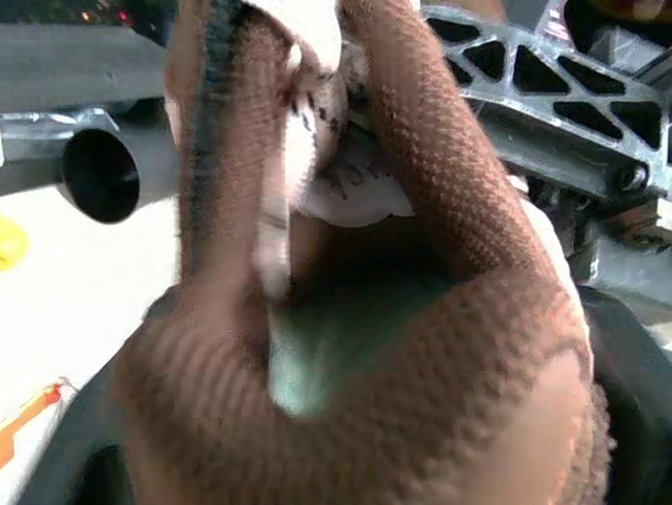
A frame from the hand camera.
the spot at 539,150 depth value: 0.087 m
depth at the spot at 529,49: 0.086 m
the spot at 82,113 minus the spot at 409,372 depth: 0.442 m
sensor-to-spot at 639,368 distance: 0.067 m
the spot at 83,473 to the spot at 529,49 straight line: 0.086 m
